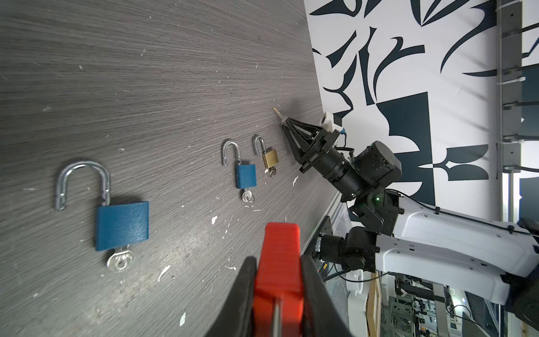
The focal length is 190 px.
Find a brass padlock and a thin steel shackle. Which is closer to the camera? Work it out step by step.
Brass padlock: pixel (270, 156), depth ≈ 36.6 cm
Thin steel shackle: pixel (60, 199), depth ≈ 14.5 cm
Comparison: 14.5 < 36.6
Closer: thin steel shackle
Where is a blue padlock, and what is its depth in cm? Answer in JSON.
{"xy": [122, 220], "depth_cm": 16.7}
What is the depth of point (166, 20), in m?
0.227
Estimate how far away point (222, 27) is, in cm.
30.0
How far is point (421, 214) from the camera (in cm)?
33.4
